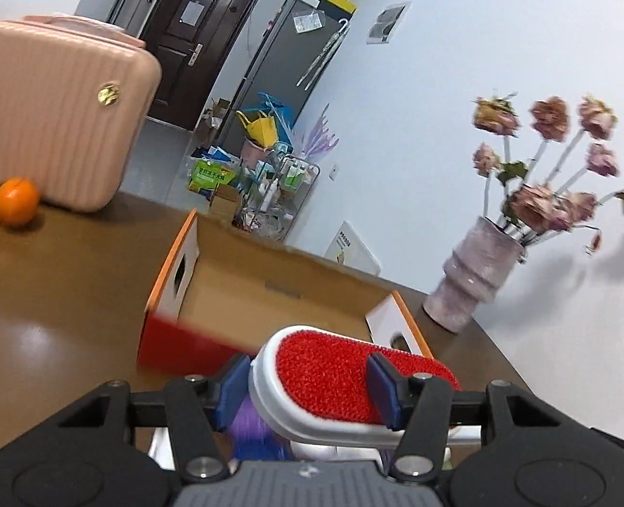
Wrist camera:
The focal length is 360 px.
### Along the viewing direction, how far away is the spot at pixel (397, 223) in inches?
roughly 52.9 in

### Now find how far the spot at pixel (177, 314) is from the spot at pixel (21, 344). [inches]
roughly 6.6 in

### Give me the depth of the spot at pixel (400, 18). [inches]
roughly 69.7 in

